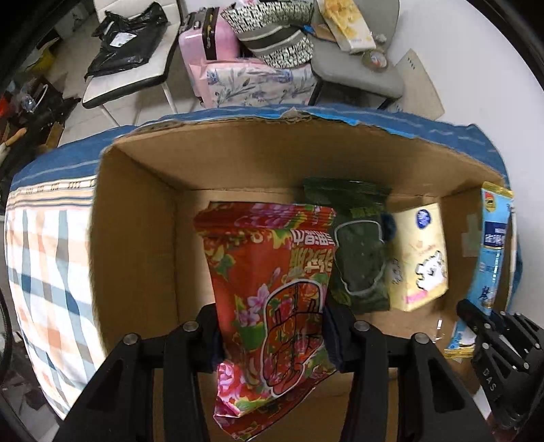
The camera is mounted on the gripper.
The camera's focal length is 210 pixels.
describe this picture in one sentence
a black gripper holds a shiny red floral packet over an open cardboard box with a few other packages inside, and chairs with things on them stand behind it.
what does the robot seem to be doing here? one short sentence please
it seems to be putting a packet into an open box or lifting it out.
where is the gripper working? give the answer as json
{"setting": "over an open cardboard box, with chairs in the background"}
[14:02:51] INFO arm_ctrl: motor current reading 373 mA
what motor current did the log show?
373 mA
Compute the depth of the cardboard box located at <136, 238> in camera coordinates. Measure in inches. A rough figure will do. Digits only.
5
